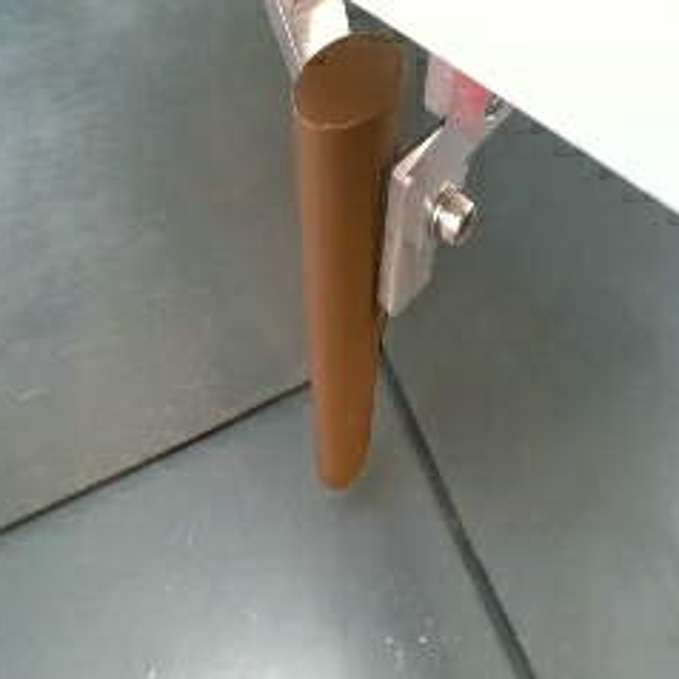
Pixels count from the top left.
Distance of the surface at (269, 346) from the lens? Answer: It's roughly 28.2 cm from the lens.
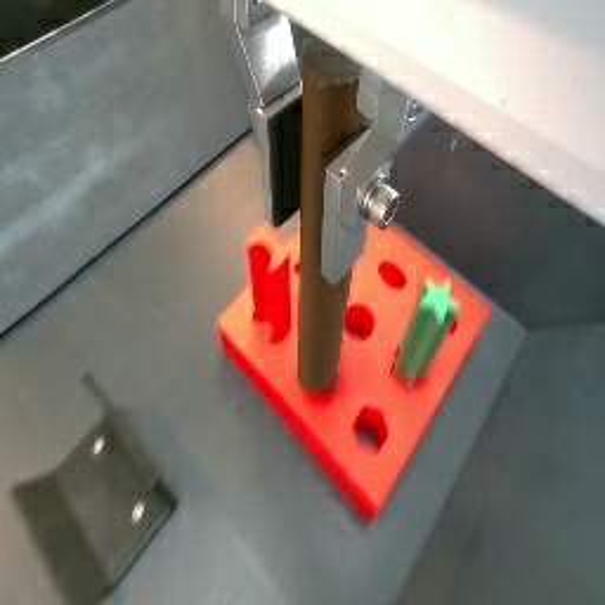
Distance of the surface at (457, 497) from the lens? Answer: It's roughly 38.5 cm from the lens.
